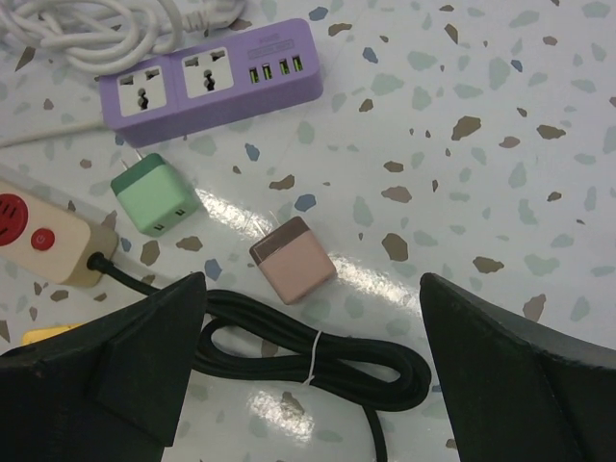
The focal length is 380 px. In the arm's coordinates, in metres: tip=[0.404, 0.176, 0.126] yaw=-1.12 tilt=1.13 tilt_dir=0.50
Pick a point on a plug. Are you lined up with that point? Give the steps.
Plug: at (155, 196)
Where the gripper would land, going straight down: (329, 303)
Gap right in the picture ≈ -0.115 m
Gap up in the picture ≈ 0.069 m
Picture right, in the arm's axes = (cos(yaw), sin(yaw)) = (cos(-1.12), sin(-1.12)) = (0.436, -0.900)
Picture up, in the arm's axes = (-sin(yaw), cos(yaw)) = (0.900, 0.436)
Move = gap right · picture right + gap up · picture up = -0.115 · (0.436, -0.900) + 0.069 · (0.900, 0.436) = (0.012, 0.134) m
Goal = tip + move = (0.404, 0.176) + (0.012, 0.134) = (0.416, 0.310) m
Length of the move = √(0.012² + 0.134²) = 0.135 m
Lined up (within 0.02 m)? 0.135 ≥ 0.02, so no
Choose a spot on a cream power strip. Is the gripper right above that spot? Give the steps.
Cream power strip: at (48, 240)
Where the gripper would land, going straight down: (329, 303)
Gap right in the picture ≈ -0.185 m
Gap up in the picture ≈ 0.040 m
Picture right, in the arm's axes = (cos(yaw), sin(yaw)) = (cos(-1.12), sin(-1.12)) = (0.436, -0.900)
Picture up, in the arm's axes = (-sin(yaw), cos(yaw)) = (0.900, 0.436)
Move = gap right · picture right + gap up · picture up = -0.185 · (0.436, -0.900) + 0.040 · (0.900, 0.436) = (-0.045, 0.184) m
Goal = tip + move = (0.404, 0.176) + (-0.045, 0.184) = (0.359, 0.360) m
Length of the move = √((-0.045)² + 0.184²) = 0.189 m
Lined up (within 0.02 m)? 0.189 ≥ 0.02, so no
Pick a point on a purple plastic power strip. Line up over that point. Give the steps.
Purple plastic power strip: at (274, 55)
Where the gripper would land, going straight down: (329, 303)
Gap right in the picture ≈ -0.035 m
Gap up in the picture ≈ 0.168 m
Picture right, in the arm's axes = (cos(yaw), sin(yaw)) = (cos(-1.12), sin(-1.12)) = (0.436, -0.900)
Picture up, in the arm's axes = (-sin(yaw), cos(yaw)) = (0.900, 0.436)
Move = gap right · picture right + gap up · picture up = -0.035 · (0.436, -0.900) + 0.168 · (0.900, 0.436) = (0.136, 0.105) m
Goal = tip + move = (0.404, 0.176) + (0.136, 0.105) = (0.540, 0.281) m
Length of the move = √(0.136² + 0.105²) = 0.172 m
Already lined up (within 0.02 m)? 0.172 ≥ 0.02, so no
